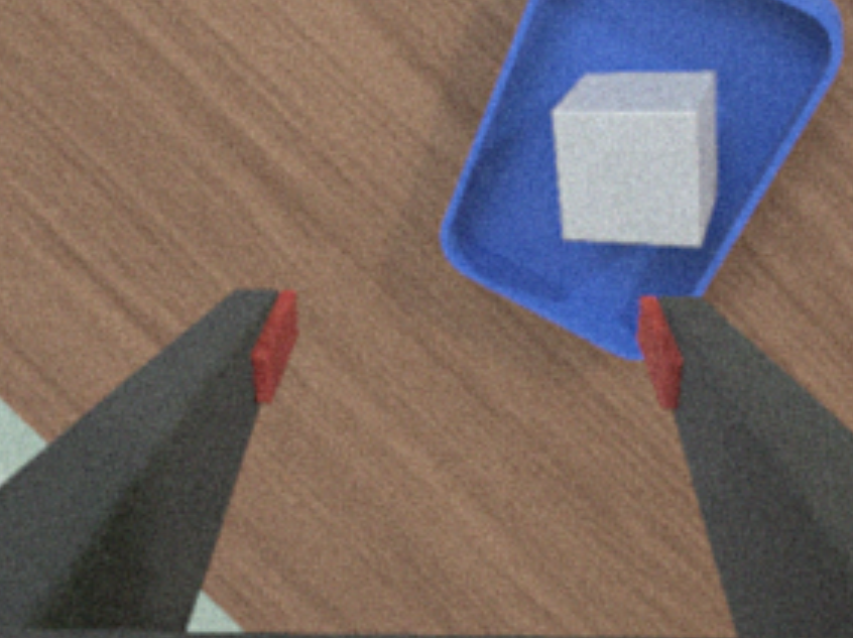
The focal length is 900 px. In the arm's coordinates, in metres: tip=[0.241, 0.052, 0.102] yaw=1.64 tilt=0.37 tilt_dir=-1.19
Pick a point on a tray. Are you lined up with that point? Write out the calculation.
Tray: at (636, 28)
Where the gripper would land: (642, 69)
Gap right in the picture ≈ -0.002 m
Gap up in the picture ≈ 0.009 m
Picture right, in the arm's axes = (cos(yaw), sin(yaw)) = (cos(1.64), sin(1.64)) = (-0.069, 0.998)
Picture up, in the arm's axes = (-sin(yaw), cos(yaw)) = (-0.998, -0.069)
Move = gap right × picture right + gap up × picture up = -0.002 × (-0.069, 0.998) + 0.009 × (-0.998, -0.069) = (-0.009, -0.003) m
Target = tip + move = (0.241, 0.052) + (-0.009, -0.003) = (0.232, 0.049) m
Length of the move = √((-0.009)² + (-0.003)²) = 0.009 m
Lined up (within 0.02 m)? 0.009 < 0.02, so yes
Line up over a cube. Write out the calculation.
Cube: at (636, 158)
Where the gripper would land: (642, 69)
Gap right in the picture ≈ 0.006 m
Gap up in the picture ≈ -0.011 m
Picture right, in the arm's axes = (cos(yaw), sin(yaw)) = (cos(1.64), sin(1.64)) = (-0.069, 0.998)
Picture up, in the arm's axes = (-sin(yaw), cos(yaw)) = (-0.998, -0.069)
Move = gap right × picture right + gap up × picture up = 0.006 × (-0.069, 0.998) + (-0.011) × (-0.998, -0.069) = (0.011, 0.007) m
Target = tip + move = (0.241, 0.052) + (0.011, 0.007) = (0.252, 0.059) m
Length of the move = √(0.011² + 0.007²) = 0.013 m
Lined up before the move (within 0.02 m)? 0.013 < 0.02, so yes
